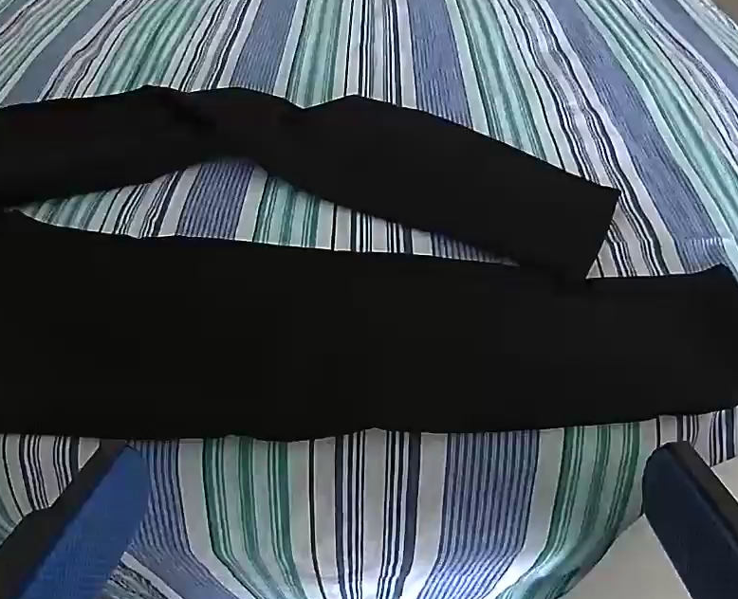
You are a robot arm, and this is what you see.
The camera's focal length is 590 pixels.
[request] What's the camera's distance to point (x=666, y=19)? A rough figure will do.
[reply] roughly 736 millimeters
[request] need distance point (x=69, y=317) to point (x=222, y=202)
A rough figure will do.
[reply] roughly 163 millimeters
[request] Next, the distance between point (x=408, y=277) and point (x=76, y=105). A rough figure will do.
[reply] roughly 430 millimeters
[request] what depth is point (x=76, y=105) at
A rough figure will do.
[reply] roughly 562 millimeters
[request] Depth difference? point (x=54, y=18) vs. point (x=222, y=202). A rough figure will do.
[reply] roughly 281 millimeters
